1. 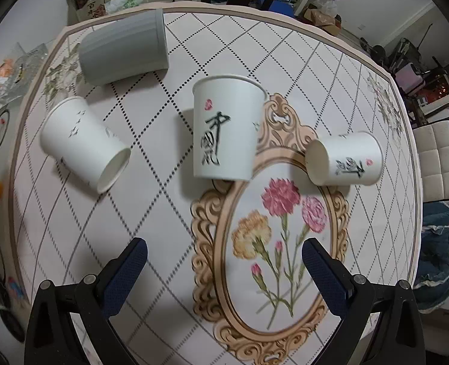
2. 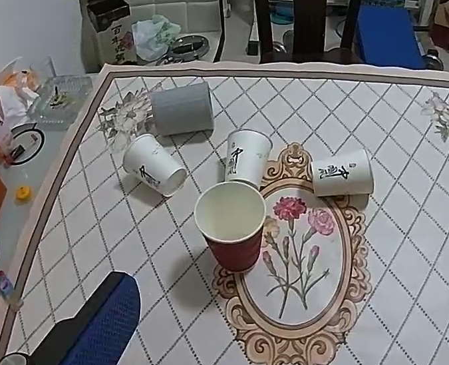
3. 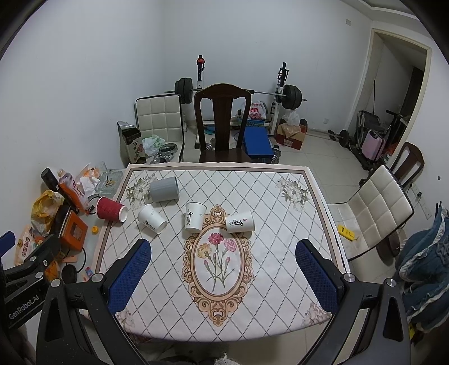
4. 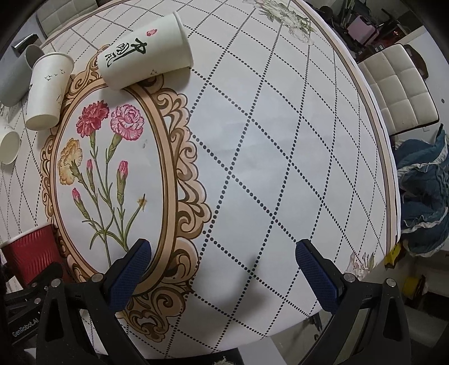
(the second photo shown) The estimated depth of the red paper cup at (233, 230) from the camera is 504 mm.
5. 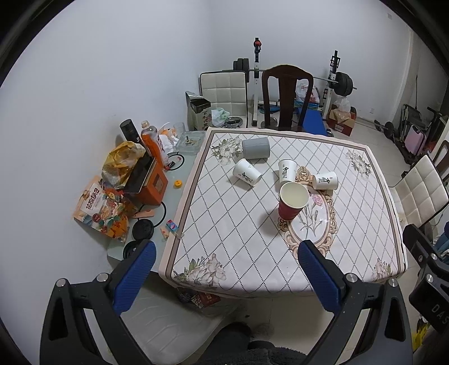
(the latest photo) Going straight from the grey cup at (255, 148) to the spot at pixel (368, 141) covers 2389 mm.
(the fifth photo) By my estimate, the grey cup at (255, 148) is 652 mm from the camera.
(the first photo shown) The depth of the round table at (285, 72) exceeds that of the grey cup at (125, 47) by 103 mm.
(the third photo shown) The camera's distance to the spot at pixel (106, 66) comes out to 696 mm.
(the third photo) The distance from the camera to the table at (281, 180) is 757 mm.
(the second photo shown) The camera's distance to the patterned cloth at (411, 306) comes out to 500 mm.
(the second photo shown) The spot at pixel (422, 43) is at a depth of 2086 mm.
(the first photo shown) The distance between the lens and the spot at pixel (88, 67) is 135 mm.
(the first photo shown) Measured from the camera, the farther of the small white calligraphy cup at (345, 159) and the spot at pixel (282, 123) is the spot at pixel (282, 123).
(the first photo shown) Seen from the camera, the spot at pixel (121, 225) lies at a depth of 177 mm.
